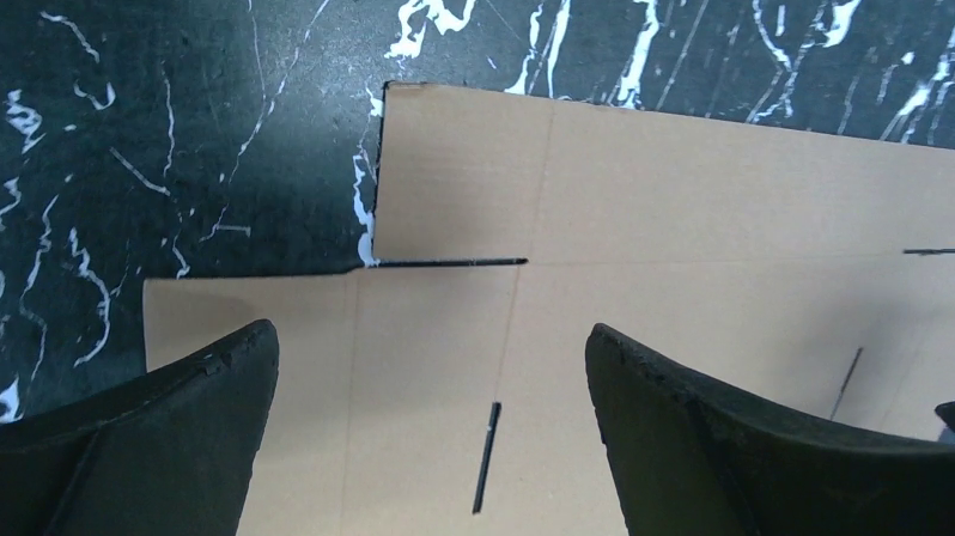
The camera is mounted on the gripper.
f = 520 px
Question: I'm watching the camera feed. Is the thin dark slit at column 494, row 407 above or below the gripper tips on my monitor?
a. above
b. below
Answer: b.

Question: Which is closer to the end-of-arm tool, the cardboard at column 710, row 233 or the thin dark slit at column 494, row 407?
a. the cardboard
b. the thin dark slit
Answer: b.

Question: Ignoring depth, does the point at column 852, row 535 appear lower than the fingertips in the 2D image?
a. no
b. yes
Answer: b.

